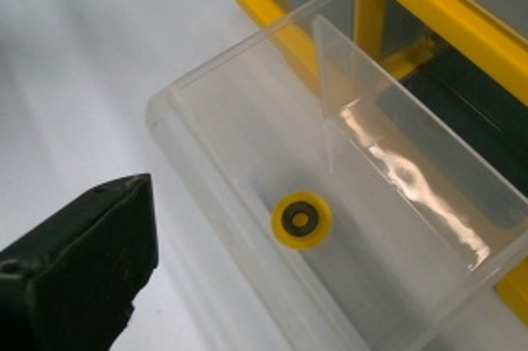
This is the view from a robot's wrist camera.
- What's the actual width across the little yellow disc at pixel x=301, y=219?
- 27 millimeters
